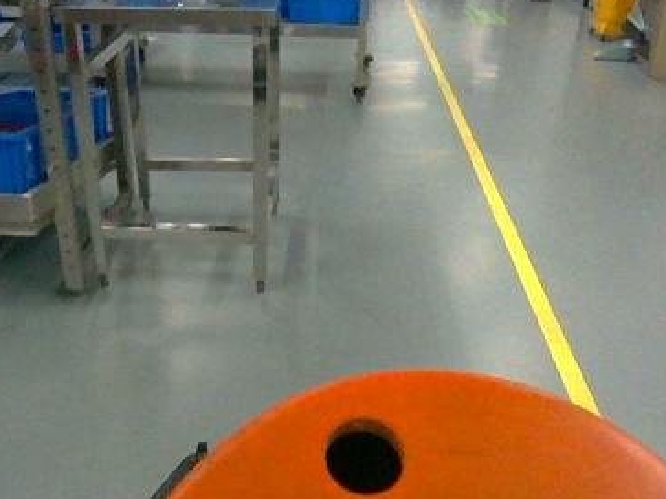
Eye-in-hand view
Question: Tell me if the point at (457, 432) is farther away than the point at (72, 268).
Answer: No.

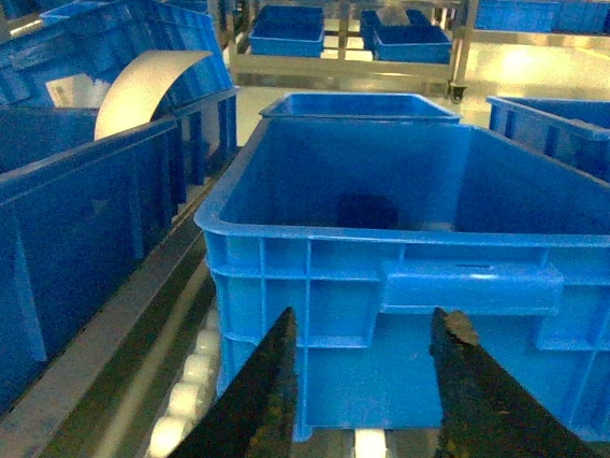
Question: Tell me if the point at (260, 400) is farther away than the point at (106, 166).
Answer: No.

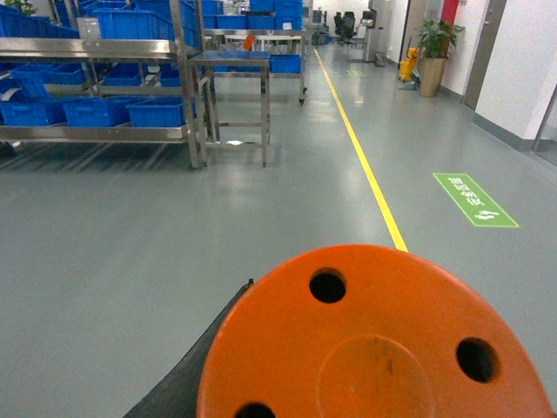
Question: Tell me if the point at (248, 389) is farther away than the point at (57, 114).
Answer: No.

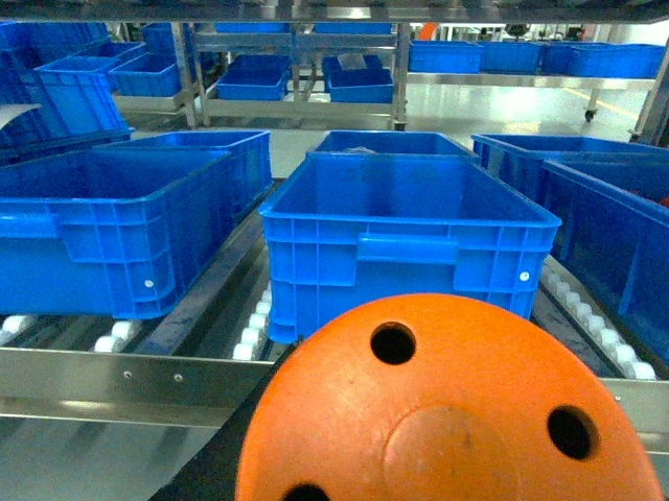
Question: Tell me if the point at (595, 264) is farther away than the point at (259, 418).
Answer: Yes.

